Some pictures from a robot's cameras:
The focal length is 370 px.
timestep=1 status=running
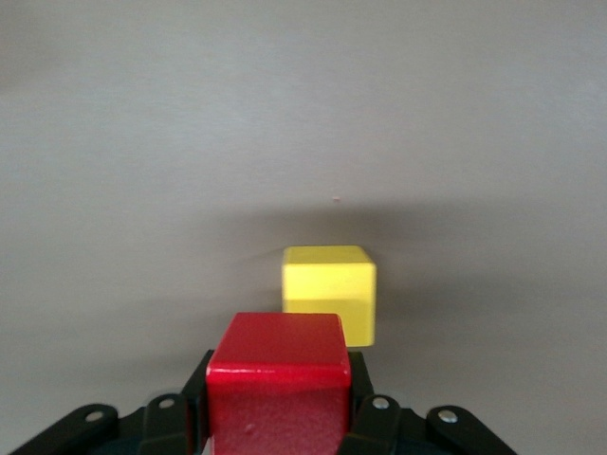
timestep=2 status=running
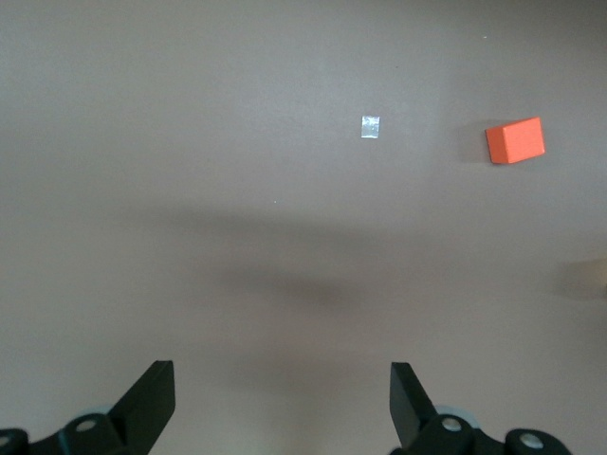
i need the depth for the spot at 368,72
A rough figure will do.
503 mm
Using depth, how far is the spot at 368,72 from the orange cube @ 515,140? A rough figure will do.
214 mm
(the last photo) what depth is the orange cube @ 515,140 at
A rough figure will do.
476 mm
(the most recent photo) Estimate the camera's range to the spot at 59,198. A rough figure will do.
539 mm
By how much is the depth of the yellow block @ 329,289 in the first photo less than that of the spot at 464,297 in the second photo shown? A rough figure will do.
368 mm
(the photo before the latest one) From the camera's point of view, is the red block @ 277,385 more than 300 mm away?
nope
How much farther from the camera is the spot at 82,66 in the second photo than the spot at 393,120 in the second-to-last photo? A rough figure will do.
267 mm
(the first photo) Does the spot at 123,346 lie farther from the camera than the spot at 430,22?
yep
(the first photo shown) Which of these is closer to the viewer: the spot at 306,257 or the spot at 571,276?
the spot at 306,257
